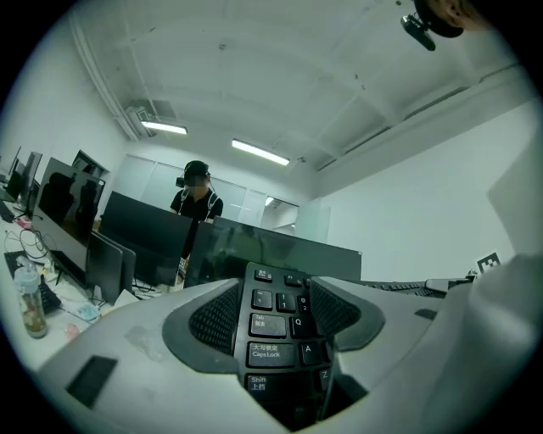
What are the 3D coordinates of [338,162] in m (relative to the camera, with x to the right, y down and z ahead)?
(1.591, -1.311, 2.808)

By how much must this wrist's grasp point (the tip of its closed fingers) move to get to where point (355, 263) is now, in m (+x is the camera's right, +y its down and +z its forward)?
(0.342, 0.148, 0.359)

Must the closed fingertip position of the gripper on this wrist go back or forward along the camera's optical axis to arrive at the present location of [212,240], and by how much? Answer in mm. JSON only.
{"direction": "forward", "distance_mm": 196}

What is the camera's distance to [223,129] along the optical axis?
8.942ft

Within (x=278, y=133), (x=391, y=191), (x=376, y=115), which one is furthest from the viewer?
(x=278, y=133)

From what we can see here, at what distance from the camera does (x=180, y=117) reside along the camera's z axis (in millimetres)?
2340

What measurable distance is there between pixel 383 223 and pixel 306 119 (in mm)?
2273

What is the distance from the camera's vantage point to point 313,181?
351.9cm

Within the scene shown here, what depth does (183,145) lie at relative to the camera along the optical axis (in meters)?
2.539

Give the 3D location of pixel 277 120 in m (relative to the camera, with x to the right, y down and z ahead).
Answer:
(0.079, -1.895, 2.208)

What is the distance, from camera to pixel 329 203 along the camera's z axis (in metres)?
2.558

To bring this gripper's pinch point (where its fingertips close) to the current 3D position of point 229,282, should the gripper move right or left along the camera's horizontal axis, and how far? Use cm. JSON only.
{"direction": "left", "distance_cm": 3.8}

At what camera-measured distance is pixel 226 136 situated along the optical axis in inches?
113.33

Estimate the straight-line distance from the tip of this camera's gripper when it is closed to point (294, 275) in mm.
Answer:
12

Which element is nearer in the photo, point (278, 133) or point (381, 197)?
point (381, 197)

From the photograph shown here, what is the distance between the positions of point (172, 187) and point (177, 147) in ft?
3.419

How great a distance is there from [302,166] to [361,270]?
3.460 m

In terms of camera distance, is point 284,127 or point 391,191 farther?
point 284,127

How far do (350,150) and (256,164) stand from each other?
2240 millimetres

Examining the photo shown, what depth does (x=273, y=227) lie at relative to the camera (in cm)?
335.7

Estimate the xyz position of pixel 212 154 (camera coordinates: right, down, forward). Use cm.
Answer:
(-145.0, -146.9, 273.9)

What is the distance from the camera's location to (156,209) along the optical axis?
53.2 cm

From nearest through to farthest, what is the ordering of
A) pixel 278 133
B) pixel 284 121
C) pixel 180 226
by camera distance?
pixel 180 226 → pixel 284 121 → pixel 278 133

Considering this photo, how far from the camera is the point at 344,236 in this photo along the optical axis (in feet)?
6.338

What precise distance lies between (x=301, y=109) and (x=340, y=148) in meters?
1.357

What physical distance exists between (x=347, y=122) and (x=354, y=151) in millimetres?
642

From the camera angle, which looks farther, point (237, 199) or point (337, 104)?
point (237, 199)
